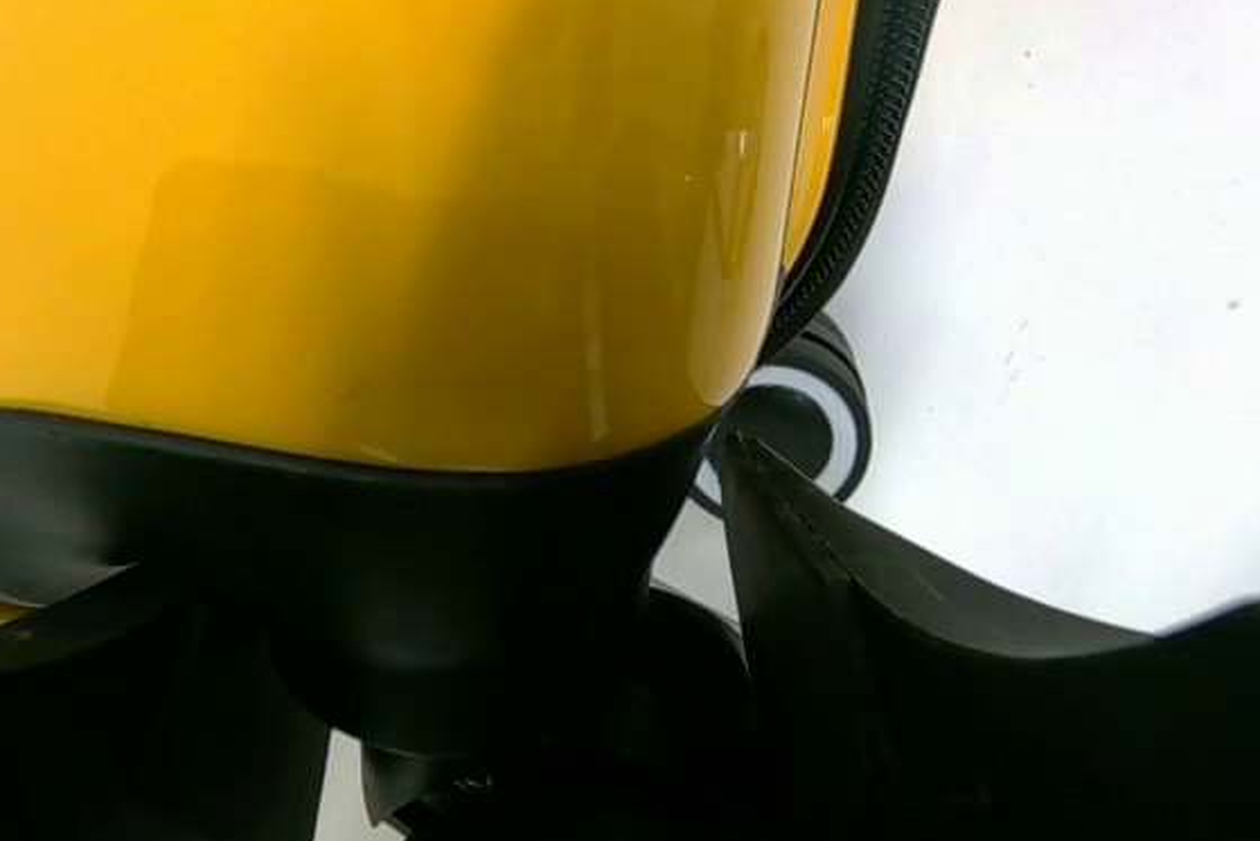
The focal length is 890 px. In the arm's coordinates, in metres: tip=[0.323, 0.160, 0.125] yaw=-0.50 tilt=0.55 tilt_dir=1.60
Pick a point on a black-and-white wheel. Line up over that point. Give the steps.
Black-and-white wheel: at (805, 402)
Where the gripper would land: (545, 462)
Offset right in the image ≈ 0.039 m
Offset up in the image ≈ -0.026 m (as if seen from straight overhead; perspective puts the point's pixel above the landing spot)
Image right, in the arm's axes = (cos(yaw), sin(yaw)) = (cos(-0.50), sin(-0.50)) = (0.878, -0.479)
Image up, in the arm's axes = (-sin(yaw), cos(yaw)) = (0.479, 0.878)
Move = offset right × image right + offset up × image up = 0.039 × (0.878, -0.479) + (-0.026) × (0.479, 0.878) = (0.022, -0.042) m
Goal = tip + move = (0.323, 0.160) + (0.022, -0.042) = (0.345, 0.118) m
Distance to move = √(0.022² + (-0.042)²) = 0.047 m
Lined up to begin with (within 0.02 m)? 0.047 ≥ 0.02, so no
